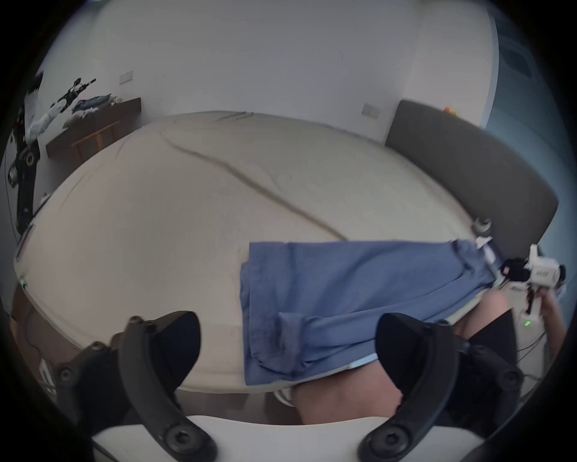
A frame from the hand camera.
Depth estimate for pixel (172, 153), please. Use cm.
Roughly 42.4 cm.

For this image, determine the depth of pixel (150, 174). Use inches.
Depth: 12.8 in.

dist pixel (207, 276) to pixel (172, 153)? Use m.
Estimated: 0.466 m.

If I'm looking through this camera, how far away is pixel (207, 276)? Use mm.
Looks like 193 mm.

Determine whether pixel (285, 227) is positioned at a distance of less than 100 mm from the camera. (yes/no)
No.

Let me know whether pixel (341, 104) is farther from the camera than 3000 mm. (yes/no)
No.

